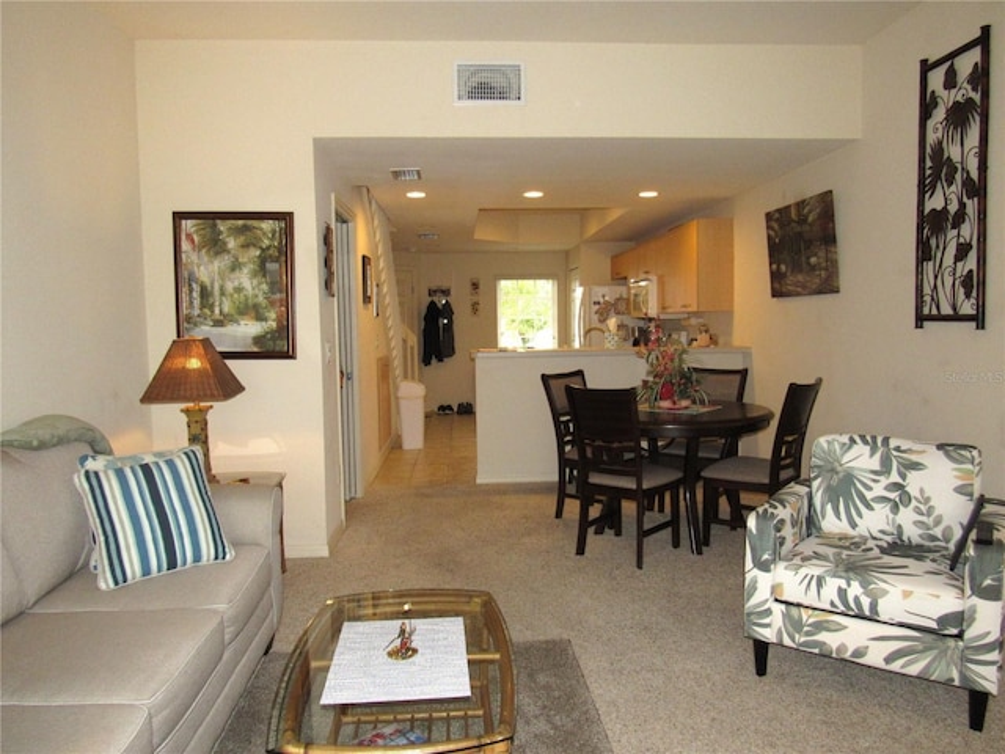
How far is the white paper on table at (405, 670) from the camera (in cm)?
179.3
